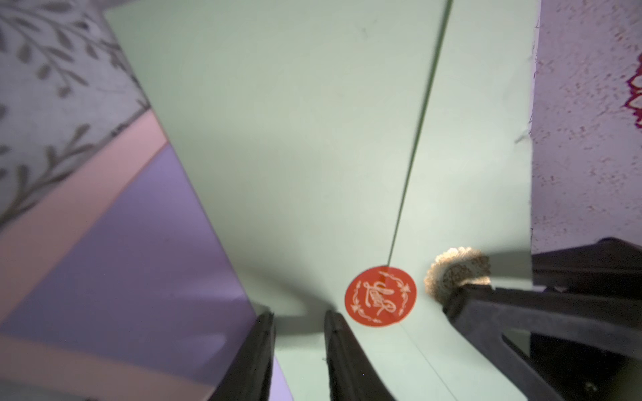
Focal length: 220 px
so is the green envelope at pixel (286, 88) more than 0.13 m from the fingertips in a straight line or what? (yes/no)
no

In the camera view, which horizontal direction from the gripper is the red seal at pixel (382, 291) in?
right

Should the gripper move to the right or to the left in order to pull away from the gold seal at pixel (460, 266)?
left

